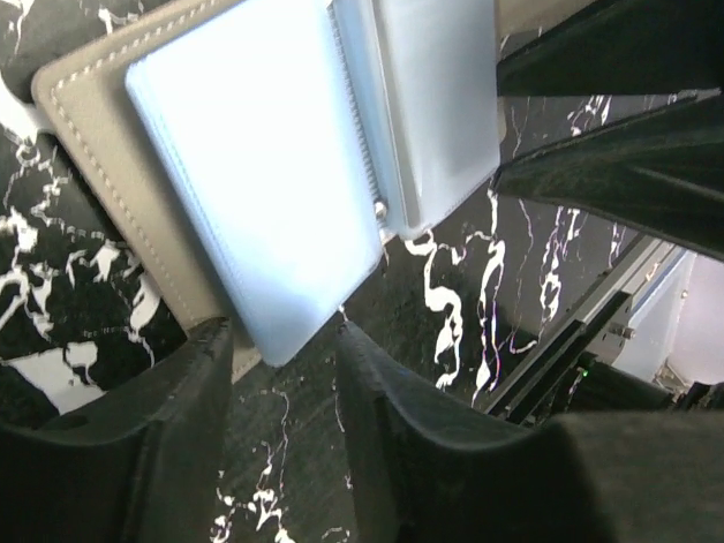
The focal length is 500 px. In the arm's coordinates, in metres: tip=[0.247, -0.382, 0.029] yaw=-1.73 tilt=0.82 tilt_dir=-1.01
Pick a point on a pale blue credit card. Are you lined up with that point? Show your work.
Pale blue credit card: pixel (239, 92)
Where the gripper would land, going straight down: (280, 329)
Error right in the image: about -0.013 m
Error up in the image: about 0.068 m
Image right, in the arm's axes = (cos(yaw), sin(yaw)) = (cos(-1.73), sin(-1.73)) = (-0.159, -0.987)
Image up, in the arm's axes = (-sin(yaw), cos(yaw)) = (0.987, -0.159)
Move = error right * image right + error up * image up = -0.013 * (-0.159, -0.987) + 0.068 * (0.987, -0.159) = (0.069, 0.002) m
Target = tip + move = (0.247, -0.382) + (0.069, 0.002) = (0.316, -0.380) m
Length of the move = sqrt(0.069^2 + 0.002^2) = 0.069 m
Lined up (within 0.02 m)? 0.069 >= 0.02, so no
